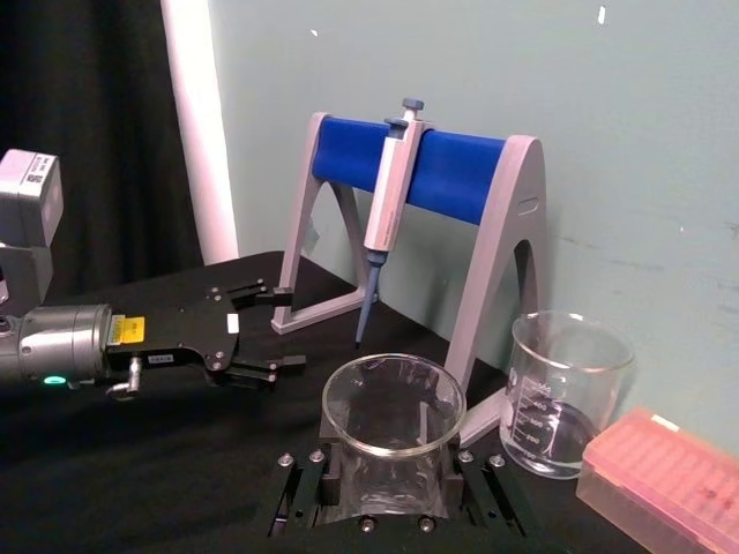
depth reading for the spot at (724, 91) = 30 cm.
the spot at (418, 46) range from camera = 51 cm.
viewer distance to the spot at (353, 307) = 66 cm.
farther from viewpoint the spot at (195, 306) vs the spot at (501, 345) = The spot at (501, 345).
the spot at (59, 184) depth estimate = 27 cm.
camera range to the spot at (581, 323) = 40 cm.
